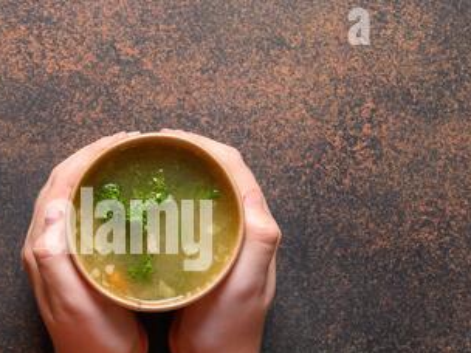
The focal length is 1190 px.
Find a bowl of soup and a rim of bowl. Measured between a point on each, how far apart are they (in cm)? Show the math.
Bowl of soup: pixel (155, 222), depth ≈ 73.8 cm
Rim of bowl: pixel (178, 299), depth ≈ 72.5 cm
Gap across the image ≈ 5.0 cm
Depth gap = 73.8 - 72.5 = 1.3 cm
Total distance = √(gap across the image² + depth gap²) = √(5.0² + 1.3²) = 5.2 cm
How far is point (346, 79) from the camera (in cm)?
85.7
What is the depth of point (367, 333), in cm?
84.9
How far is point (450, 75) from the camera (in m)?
0.860
